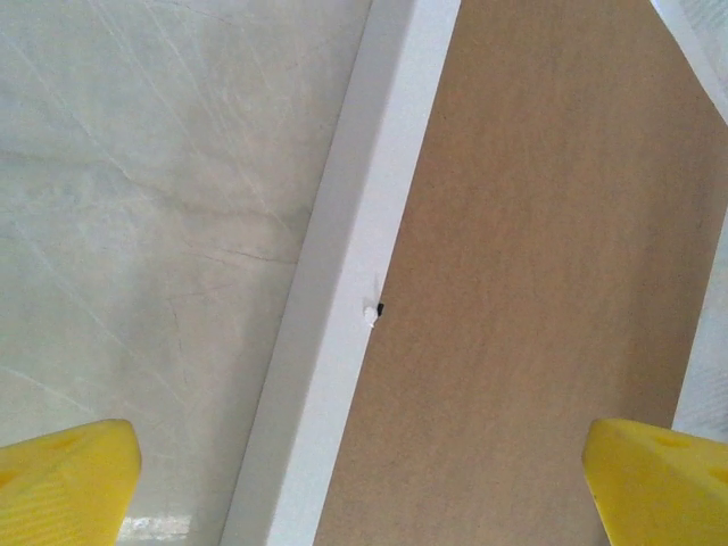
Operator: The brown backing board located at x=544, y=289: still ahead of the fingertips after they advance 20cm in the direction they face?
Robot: No
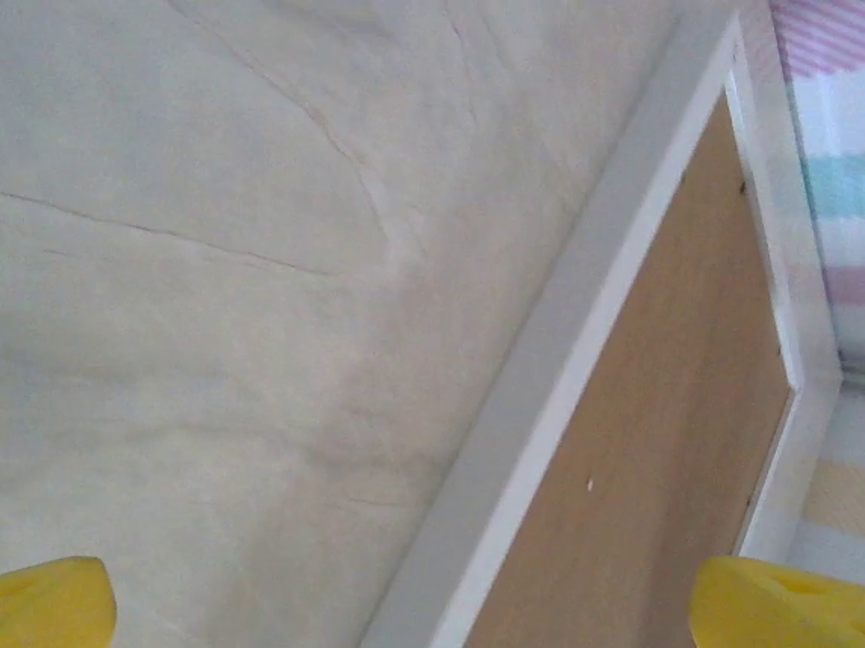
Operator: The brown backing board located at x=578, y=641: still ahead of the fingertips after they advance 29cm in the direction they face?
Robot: No
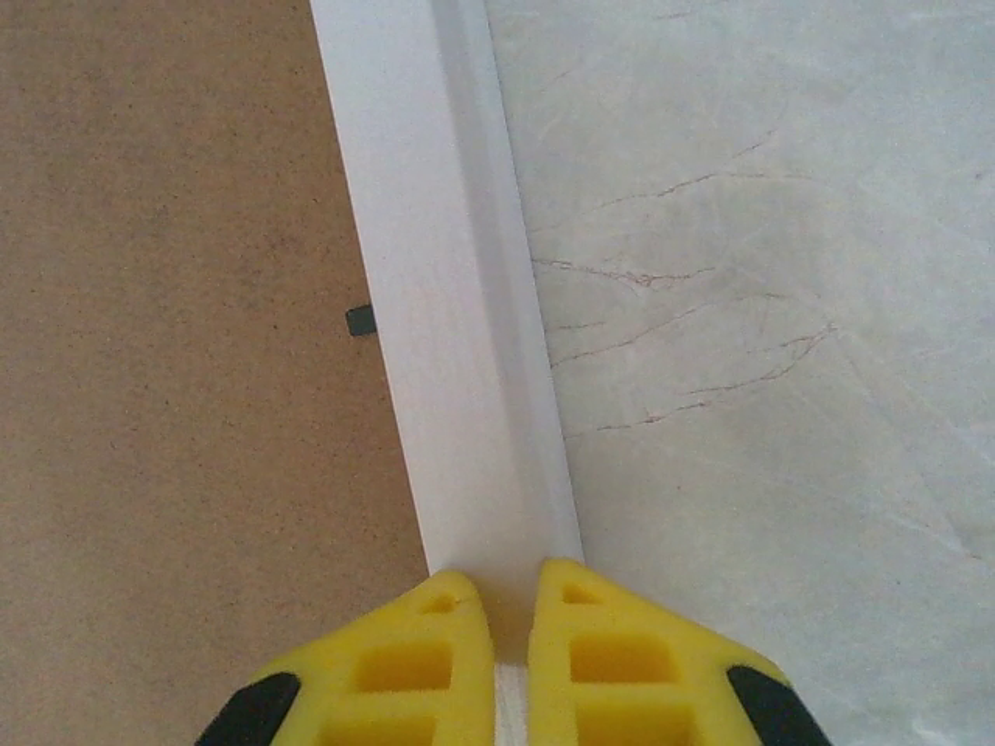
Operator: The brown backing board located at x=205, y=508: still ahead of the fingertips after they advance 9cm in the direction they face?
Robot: No
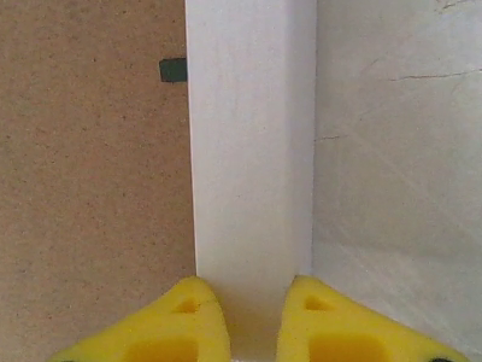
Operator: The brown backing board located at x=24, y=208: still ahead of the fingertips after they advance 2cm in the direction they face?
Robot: Yes
